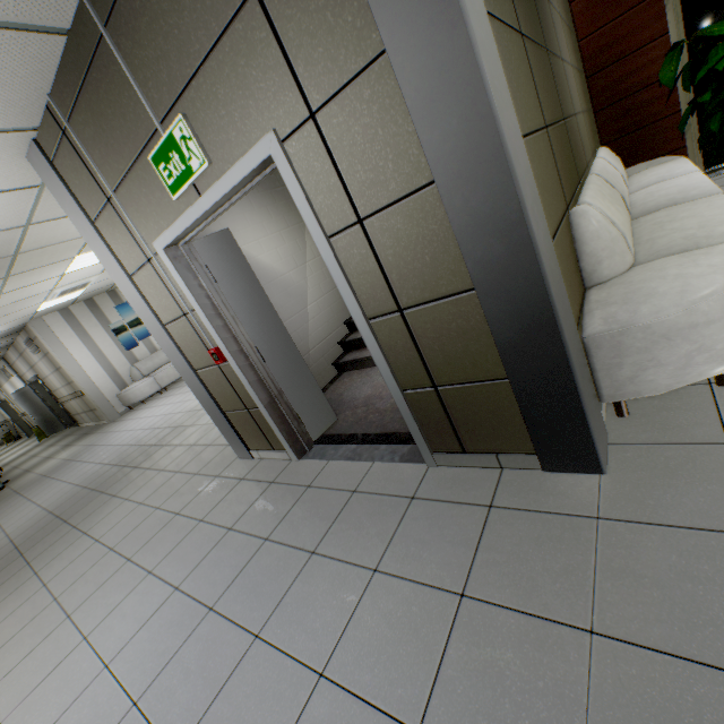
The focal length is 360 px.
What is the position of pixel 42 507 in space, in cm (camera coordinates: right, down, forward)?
(-521, 237, 591)

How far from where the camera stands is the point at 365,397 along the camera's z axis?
12.9ft

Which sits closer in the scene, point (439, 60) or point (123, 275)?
point (439, 60)

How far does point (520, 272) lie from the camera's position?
1.52 metres

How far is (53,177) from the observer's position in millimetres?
2955

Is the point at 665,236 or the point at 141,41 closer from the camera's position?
the point at 141,41

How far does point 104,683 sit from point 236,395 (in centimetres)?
203

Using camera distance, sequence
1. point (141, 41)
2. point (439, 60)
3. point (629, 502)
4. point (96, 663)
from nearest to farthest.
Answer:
point (439, 60)
point (629, 502)
point (141, 41)
point (96, 663)

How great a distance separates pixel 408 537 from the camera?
2.02m

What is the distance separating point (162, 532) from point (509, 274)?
3643mm

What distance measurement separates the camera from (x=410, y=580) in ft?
5.87

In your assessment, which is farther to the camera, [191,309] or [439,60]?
[191,309]

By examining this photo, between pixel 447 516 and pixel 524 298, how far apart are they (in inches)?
49.4

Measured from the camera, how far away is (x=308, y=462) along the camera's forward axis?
328cm

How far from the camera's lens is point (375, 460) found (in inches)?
111

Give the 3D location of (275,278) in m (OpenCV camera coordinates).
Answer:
(-1.08, -1.04, 4.52)

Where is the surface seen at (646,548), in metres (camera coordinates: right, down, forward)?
(1.14, 0.74, 1.45)

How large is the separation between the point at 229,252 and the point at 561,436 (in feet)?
9.29

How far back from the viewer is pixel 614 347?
73.9 inches

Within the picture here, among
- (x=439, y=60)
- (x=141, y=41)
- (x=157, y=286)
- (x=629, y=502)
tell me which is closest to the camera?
(x=439, y=60)

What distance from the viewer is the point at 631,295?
6.44 ft

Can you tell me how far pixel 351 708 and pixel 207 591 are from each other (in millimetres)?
1378

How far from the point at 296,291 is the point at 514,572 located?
13.0 ft
